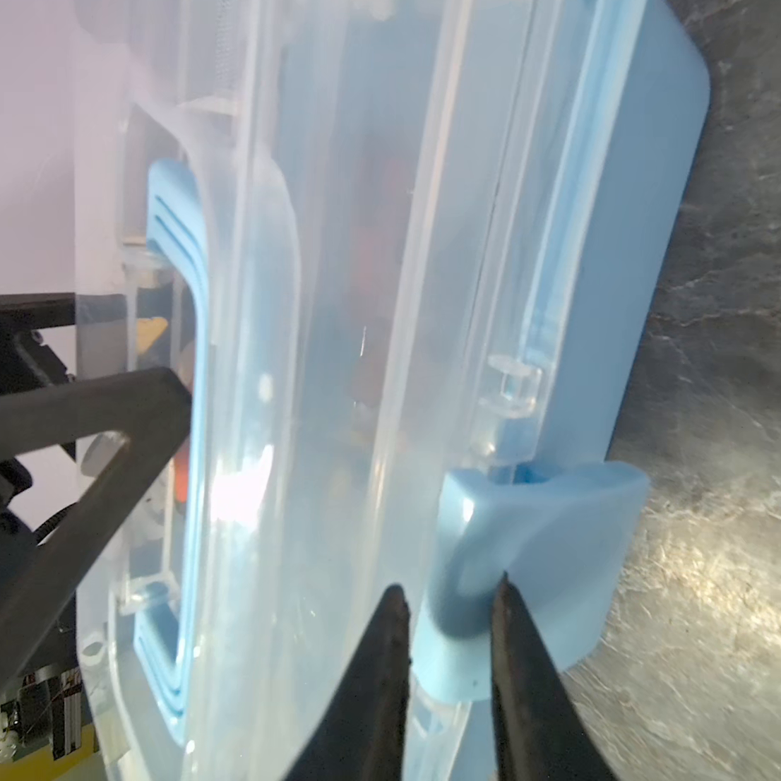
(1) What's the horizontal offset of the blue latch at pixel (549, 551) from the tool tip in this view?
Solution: right 21 mm
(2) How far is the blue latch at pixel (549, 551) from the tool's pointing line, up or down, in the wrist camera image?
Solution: up 11 mm
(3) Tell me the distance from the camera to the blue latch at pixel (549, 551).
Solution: 96 mm
